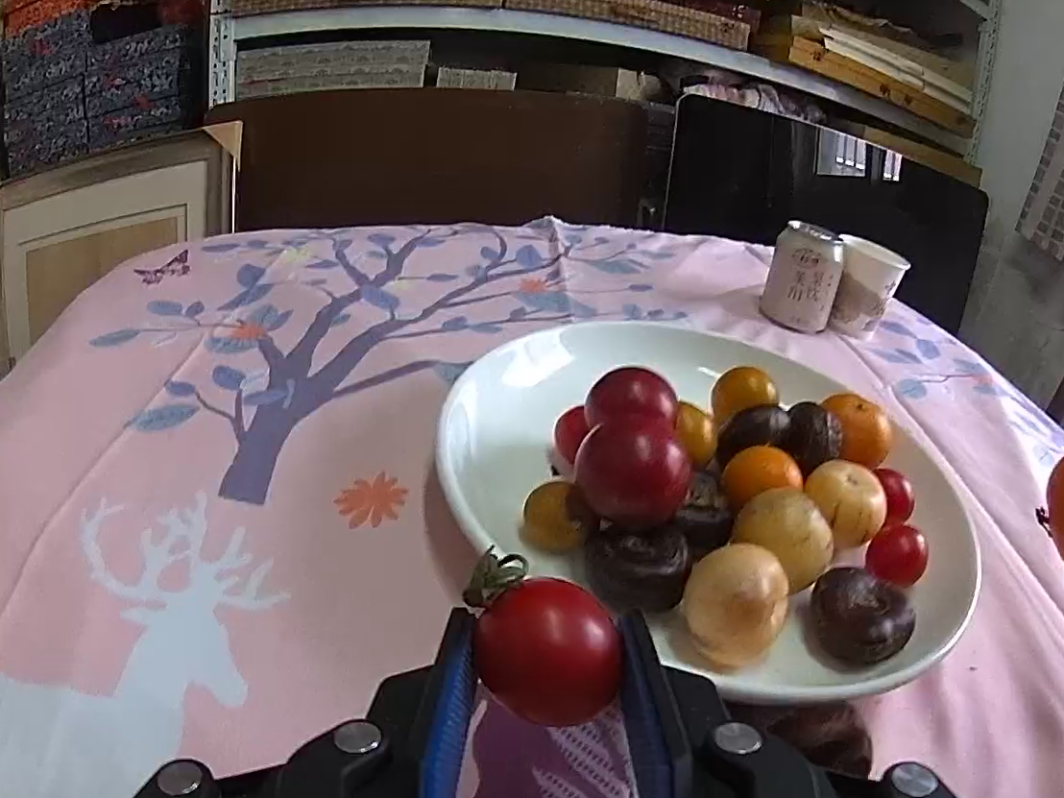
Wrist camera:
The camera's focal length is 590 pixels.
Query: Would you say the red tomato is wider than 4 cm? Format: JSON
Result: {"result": false}
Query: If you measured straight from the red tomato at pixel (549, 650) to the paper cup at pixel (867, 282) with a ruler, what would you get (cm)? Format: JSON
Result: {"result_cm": 50.3}
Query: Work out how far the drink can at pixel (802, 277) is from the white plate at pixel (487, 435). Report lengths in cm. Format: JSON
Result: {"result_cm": 34.9}
